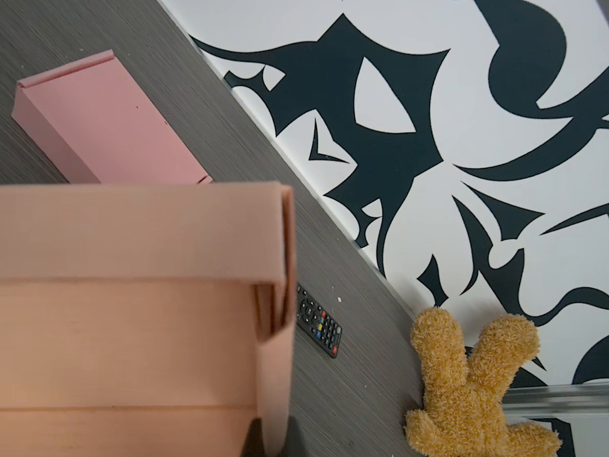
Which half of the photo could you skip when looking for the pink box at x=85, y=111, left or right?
right

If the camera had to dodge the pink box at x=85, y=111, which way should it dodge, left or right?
right

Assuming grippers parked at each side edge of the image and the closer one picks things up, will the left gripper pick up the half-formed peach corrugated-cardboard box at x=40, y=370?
yes

